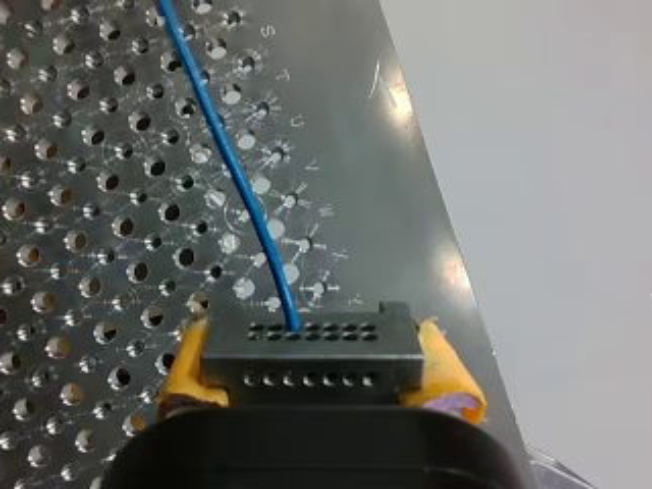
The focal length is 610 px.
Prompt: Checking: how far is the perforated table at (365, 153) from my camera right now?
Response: 262 millimetres

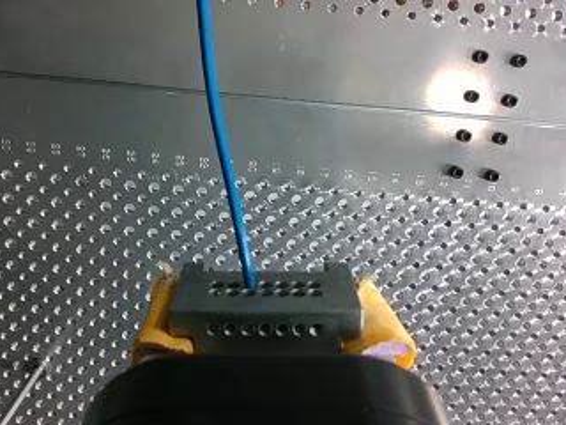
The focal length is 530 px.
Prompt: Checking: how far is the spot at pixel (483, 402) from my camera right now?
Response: 517 millimetres

